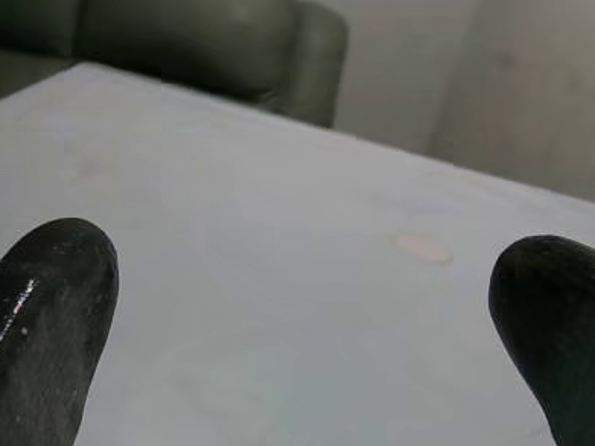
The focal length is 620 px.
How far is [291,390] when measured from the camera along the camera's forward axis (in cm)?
27.6

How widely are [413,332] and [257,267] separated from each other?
3.97 inches

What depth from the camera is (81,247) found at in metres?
0.088

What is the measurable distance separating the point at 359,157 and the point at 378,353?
45.8 centimetres

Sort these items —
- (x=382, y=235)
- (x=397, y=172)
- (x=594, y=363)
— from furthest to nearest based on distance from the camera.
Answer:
(x=397, y=172), (x=382, y=235), (x=594, y=363)

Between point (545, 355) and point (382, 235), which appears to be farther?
point (382, 235)

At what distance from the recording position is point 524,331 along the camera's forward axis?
0.096 metres

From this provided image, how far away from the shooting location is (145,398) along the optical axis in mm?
244

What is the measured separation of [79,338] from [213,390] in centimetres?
18.6

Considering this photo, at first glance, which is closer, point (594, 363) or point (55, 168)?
point (594, 363)

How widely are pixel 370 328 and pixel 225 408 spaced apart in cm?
12.2

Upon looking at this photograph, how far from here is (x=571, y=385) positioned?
3.30 inches

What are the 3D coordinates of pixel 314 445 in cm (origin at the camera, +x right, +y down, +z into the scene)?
(0.6, 8.9, 24.8)

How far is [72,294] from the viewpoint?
7.9 centimetres

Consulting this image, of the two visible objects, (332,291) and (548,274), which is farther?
(332,291)

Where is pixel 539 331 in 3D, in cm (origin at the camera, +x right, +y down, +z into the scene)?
(3.5, 1.6, 9.2)

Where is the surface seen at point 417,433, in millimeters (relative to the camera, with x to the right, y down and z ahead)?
(52, 91, 272)

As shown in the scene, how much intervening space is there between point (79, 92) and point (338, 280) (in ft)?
1.439

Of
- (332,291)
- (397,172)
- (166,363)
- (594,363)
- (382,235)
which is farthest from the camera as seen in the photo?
(397,172)

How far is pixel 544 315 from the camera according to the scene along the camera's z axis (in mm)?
90

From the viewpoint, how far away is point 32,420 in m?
0.068

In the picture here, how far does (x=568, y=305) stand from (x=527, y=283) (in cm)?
1.0

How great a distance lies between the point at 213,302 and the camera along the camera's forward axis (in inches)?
12.95
